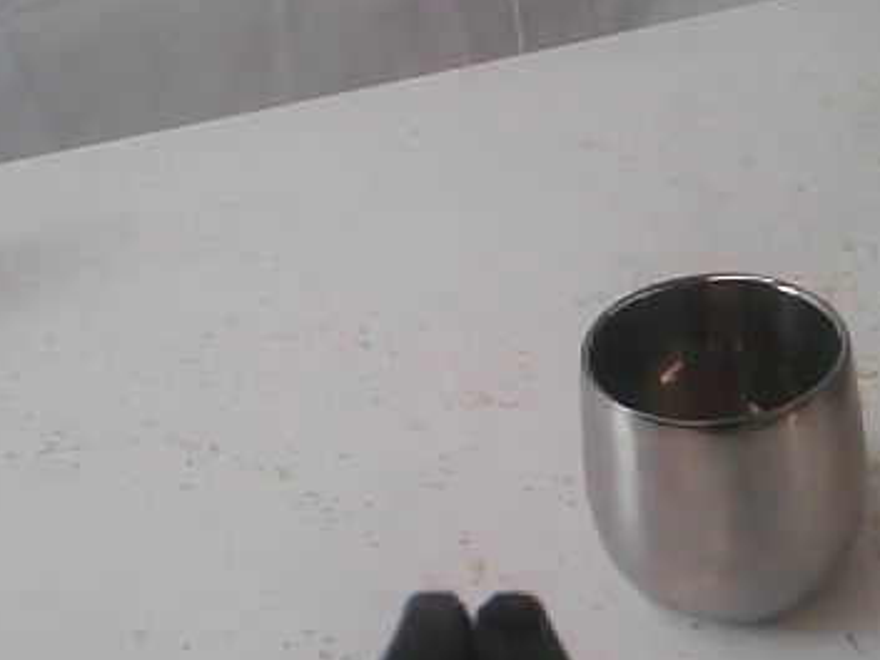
<question>Jaw opening for the small steel cup at pixel (699, 362)?</question>
<answer>0.068m.</answer>
<question>How far away from the viewer does the small steel cup at pixel (699, 362) sit?</question>
<answer>0.342m.</answer>
